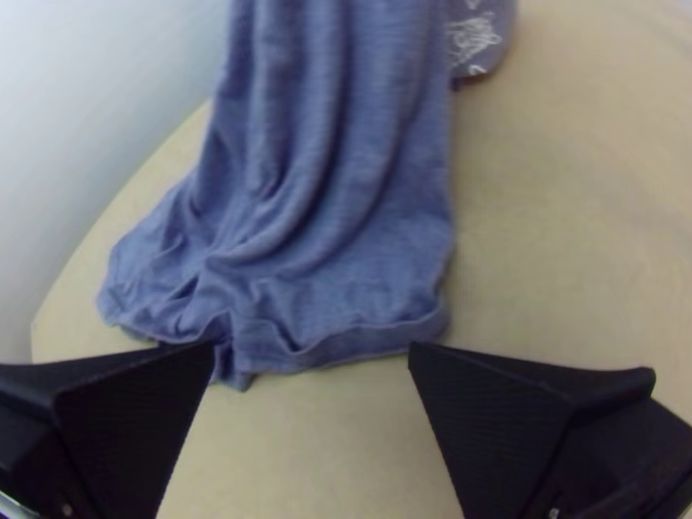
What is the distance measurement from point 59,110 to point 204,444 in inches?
20.49

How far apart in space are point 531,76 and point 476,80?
55mm

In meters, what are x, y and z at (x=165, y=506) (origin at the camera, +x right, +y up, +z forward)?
(-0.128, -0.186, 0.168)

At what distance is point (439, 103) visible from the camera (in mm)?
187

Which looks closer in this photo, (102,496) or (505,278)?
(102,496)

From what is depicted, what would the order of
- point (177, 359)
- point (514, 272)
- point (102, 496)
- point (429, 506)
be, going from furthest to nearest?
point (514, 272) → point (429, 506) → point (177, 359) → point (102, 496)

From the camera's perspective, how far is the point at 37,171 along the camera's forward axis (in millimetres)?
349

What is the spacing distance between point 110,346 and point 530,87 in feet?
1.491

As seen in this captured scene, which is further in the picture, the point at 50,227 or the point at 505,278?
the point at 50,227

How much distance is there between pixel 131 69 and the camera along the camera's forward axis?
1.249 ft

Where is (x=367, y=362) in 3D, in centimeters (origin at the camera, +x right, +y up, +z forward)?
(1.3, -5.8, 18.1)

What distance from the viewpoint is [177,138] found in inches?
14.73

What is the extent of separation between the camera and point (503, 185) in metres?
0.200

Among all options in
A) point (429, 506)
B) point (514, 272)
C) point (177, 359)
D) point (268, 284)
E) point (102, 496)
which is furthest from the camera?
point (268, 284)

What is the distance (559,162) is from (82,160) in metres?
0.630

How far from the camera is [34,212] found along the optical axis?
376 mm

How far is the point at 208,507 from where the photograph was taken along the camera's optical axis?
16.2 centimetres

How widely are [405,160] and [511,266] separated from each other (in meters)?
0.090

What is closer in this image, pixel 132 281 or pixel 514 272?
pixel 514 272

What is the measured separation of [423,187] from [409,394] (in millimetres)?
121

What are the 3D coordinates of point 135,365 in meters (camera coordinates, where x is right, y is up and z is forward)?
(-0.044, -0.023, 0.058)

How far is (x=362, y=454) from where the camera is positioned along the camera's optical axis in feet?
0.518

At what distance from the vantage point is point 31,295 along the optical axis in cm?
43.3
